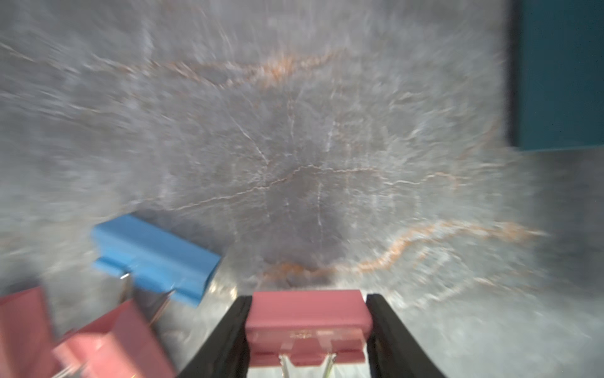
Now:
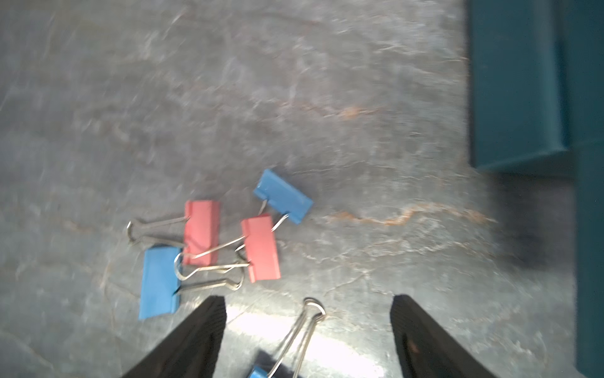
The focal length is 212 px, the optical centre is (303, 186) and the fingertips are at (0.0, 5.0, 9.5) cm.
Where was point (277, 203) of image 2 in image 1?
[150, 275]
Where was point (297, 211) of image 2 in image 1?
[190, 283]
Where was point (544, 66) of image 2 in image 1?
out of view
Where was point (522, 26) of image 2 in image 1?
out of view
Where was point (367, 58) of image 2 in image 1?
out of view
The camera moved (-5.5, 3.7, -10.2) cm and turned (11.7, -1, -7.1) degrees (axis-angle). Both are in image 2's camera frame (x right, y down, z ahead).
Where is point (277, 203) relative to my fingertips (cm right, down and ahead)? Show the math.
Match in image 1: (150, 275)
Lens distortion: small
Without the rotation = (150, 275) rotated by (-11.7, 1, 7.1) degrees = (126, 307)
Shift in x = 126 − 277 = -151 px
Pixels from centre = 126 − 303 = -177 px
Depth = (focal length × move right − pixels from centre × move ahead) ÷ shift = (212 × (-5.5) − (-177) × (-10.2)) ÷ (-151) = (-1166 − 1805.4) ÷ (-151) = -2971.4 ÷ (-151) = 19.7 cm
Right of the camera = (x − centre x) × depth ÷ focal length = (277 − 303) × 19.7 ÷ 212 = -2.4 cm
Down from the camera = (y − centre y) × depth ÷ focal length = (203 − 186) × 19.7 ÷ 212 = 1.6 cm
From the fingertips = (right, down, depth) − fingertips = (-2.4, 1.6, 19.7) − (0.0, 5.0, 9.5) = (-2.4, -3.4, 10.2) cm
If I closed now, would that point be between the fingertips? no
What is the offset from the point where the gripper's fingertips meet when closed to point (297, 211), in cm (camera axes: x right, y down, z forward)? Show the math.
Match in image 1: (190, 283)
Lens distortion: small
Without the rotation = (190, 283) rotated by (-11.7, 1, 7.1) degrees = (167, 323)
Shift in x = 167 − 297 = -130 px
Pixels from centre = 167 − 303 = -136 px
Depth = (focal length × move right − pixels from centre × move ahead) ÷ shift = (212 × (-5.5) − (-136) × (-10.2)) ÷ (-130) = (-1166 − 1387.2) ÷ (-130) = -2553.2 ÷ (-130) = 19.6 cm
Right of the camera = (x − centre x) × depth ÷ focal length = (297 − 303) × 19.6 ÷ 212 = -0.6 cm
Down from the camera = (y − centre y) × depth ÷ focal length = (211 − 186) × 19.6 ÷ 212 = 2.3 cm
From the fingertips = (right, down, depth) − fingertips = (-0.6, 2.3, 19.6) − (0.0, 5.0, 9.5) = (-0.6, -2.7, 10.1) cm
If I closed now, would that point be between the fingertips? no
